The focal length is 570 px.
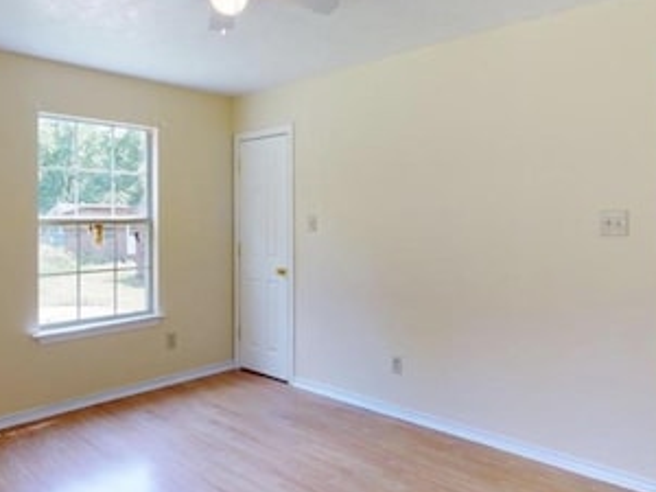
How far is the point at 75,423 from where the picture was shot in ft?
11.9

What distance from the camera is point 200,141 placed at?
464 cm

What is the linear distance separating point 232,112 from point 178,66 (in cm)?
105

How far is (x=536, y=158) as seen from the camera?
3.15 m

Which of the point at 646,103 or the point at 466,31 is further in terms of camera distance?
the point at 466,31

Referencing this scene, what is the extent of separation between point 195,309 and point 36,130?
6.13 ft

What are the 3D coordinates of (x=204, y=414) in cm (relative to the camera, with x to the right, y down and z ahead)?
(-85, 113, 382)

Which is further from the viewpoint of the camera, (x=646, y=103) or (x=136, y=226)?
(x=136, y=226)

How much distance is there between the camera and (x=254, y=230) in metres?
4.80

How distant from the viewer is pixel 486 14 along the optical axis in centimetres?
301

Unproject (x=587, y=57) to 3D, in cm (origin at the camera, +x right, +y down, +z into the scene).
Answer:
(131, -96, 293)

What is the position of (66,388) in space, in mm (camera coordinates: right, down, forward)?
(-1813, 973, 3839)

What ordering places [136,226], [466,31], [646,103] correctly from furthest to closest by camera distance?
[136,226] → [466,31] → [646,103]

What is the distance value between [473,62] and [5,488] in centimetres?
340

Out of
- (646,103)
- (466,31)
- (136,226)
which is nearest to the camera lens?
(646,103)

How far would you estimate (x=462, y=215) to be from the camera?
3.46 meters

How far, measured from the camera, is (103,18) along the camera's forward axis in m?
2.86

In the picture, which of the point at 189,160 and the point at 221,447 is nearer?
the point at 221,447

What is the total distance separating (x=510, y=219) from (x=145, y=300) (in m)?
2.79

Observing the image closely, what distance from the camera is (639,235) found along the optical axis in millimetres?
2828

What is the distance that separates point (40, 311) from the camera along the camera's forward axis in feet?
12.2

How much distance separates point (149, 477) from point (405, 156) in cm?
242

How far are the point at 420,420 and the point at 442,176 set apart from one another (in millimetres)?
1566
